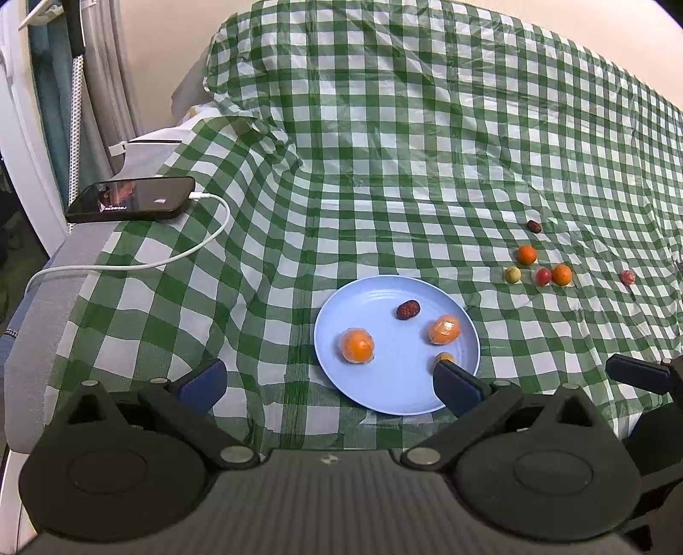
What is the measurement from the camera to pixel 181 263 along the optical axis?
290 mm

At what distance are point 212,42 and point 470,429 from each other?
78.5 centimetres

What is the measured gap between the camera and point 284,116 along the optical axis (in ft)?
1.917

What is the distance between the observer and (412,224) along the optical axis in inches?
21.52

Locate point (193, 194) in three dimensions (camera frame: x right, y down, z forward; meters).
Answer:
(-0.152, -0.099, 0.317)

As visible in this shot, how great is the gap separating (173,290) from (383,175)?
0.490 meters

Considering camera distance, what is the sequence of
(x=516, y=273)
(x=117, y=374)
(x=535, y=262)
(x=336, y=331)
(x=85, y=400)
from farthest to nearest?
1. (x=535, y=262)
2. (x=516, y=273)
3. (x=336, y=331)
4. (x=117, y=374)
5. (x=85, y=400)

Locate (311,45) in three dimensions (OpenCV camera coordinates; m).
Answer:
(-0.041, -0.489, 0.515)

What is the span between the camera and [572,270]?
46.5 cm

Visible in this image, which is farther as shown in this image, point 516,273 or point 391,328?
point 516,273

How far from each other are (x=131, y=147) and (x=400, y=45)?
54.4 cm

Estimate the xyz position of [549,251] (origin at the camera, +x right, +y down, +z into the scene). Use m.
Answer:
(0.415, -0.061, 0.500)

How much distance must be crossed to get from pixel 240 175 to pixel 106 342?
322mm

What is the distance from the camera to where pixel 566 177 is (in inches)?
22.97

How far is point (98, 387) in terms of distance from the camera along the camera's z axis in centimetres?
7.5

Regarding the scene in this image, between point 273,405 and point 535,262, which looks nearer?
point 273,405

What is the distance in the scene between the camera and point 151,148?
0.385m

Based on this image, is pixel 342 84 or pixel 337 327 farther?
pixel 342 84

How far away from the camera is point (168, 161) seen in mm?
368

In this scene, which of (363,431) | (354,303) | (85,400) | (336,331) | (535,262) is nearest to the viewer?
(85,400)

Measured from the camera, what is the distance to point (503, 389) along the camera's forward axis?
0.088 meters

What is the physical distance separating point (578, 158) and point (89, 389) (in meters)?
0.922

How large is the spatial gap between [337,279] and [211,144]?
0.283 metres
